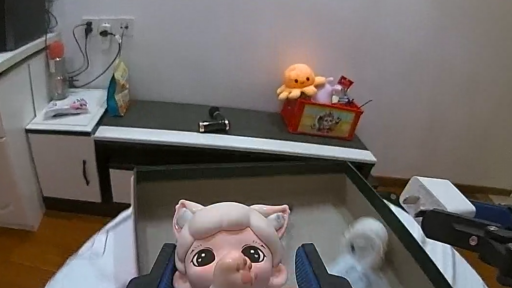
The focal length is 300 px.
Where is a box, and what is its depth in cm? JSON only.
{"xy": [303, 116], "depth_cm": 124.9}
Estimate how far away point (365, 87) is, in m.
1.42
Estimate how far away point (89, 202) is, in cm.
119.7
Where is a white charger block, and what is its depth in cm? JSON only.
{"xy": [422, 192], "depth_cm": 17.0}
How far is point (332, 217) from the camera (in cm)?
37.9
